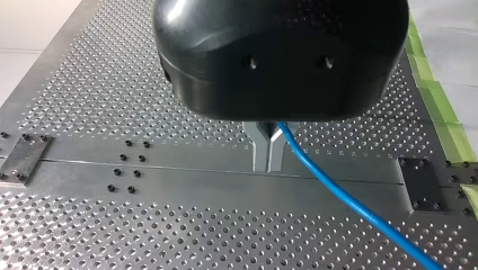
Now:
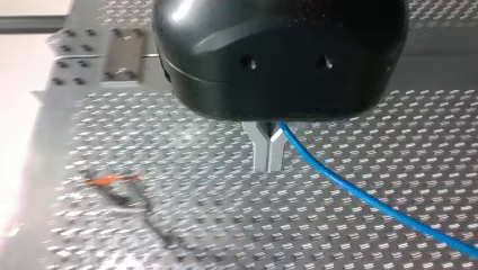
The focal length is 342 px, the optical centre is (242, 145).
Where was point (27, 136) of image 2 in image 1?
out of view
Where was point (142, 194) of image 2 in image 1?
out of view
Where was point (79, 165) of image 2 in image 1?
out of view
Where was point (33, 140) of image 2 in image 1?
out of view
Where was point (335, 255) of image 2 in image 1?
out of view
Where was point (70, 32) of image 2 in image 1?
out of view
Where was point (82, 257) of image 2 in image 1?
out of view
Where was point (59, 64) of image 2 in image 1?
out of view
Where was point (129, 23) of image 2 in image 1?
[38, 129]
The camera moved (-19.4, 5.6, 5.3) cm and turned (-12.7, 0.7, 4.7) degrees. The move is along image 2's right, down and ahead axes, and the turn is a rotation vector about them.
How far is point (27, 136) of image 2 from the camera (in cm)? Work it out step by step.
Match in image 1: out of view, so can't triangulate
Depth by eye: about 45.2 cm
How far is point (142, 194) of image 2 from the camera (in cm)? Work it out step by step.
Match in image 1: out of view, so can't triangulate
Depth by eye: about 38.8 cm
